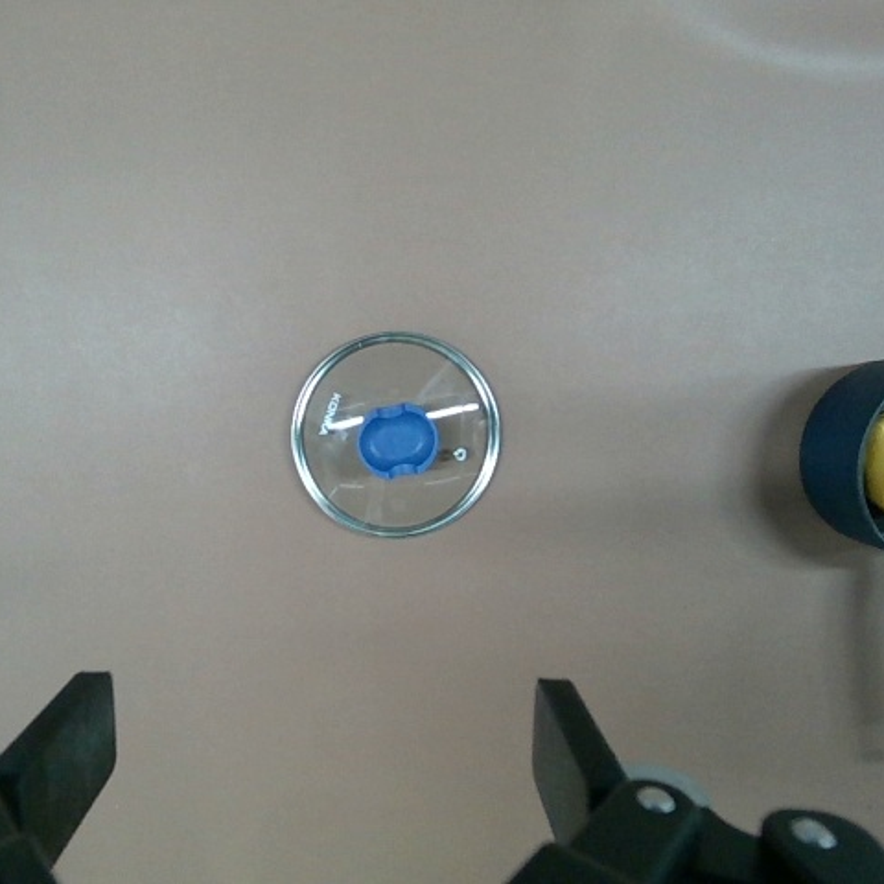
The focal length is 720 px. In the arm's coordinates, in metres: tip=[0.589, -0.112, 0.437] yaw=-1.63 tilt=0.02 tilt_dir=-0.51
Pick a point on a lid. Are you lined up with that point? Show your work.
Lid: pixel (395, 424)
Spot straight below the gripper: (354, 488)
Error right in the picture ≈ 0.034 m
Error up in the picture ≈ 0.055 m
Picture right, in the arm's axes = (cos(yaw), sin(yaw)) = (cos(-1.63), sin(-1.63)) = (-0.059, -0.998)
Picture up, in the arm's axes = (-sin(yaw), cos(yaw)) = (0.998, -0.059)
Move = error right * picture right + error up * picture up = 0.034 * (-0.059, -0.998) + 0.055 * (0.998, -0.059) = (0.053, -0.037) m
New position = tip + move = (0.589, -0.112) + (0.053, -0.037) = (0.642, -0.149) m
Distance to move = sqrt(0.053^2 + (-0.037)^2) = 0.065 m
Lined up (within 0.02 m)? 0.065 >= 0.02, so no
